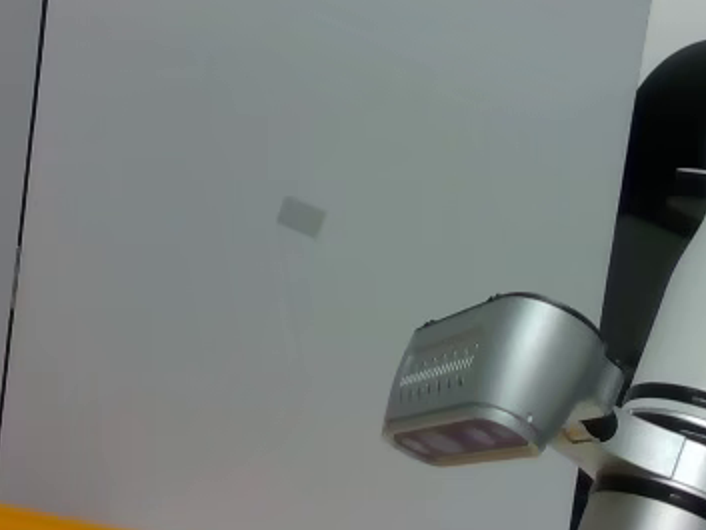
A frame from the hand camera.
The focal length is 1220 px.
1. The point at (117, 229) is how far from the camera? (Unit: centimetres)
roughly 83.5 cm
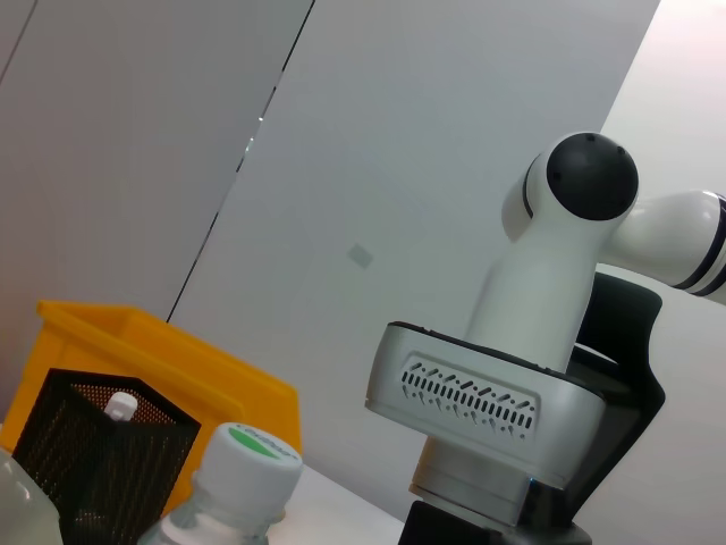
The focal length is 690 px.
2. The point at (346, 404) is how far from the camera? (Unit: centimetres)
roughly 86.9 cm
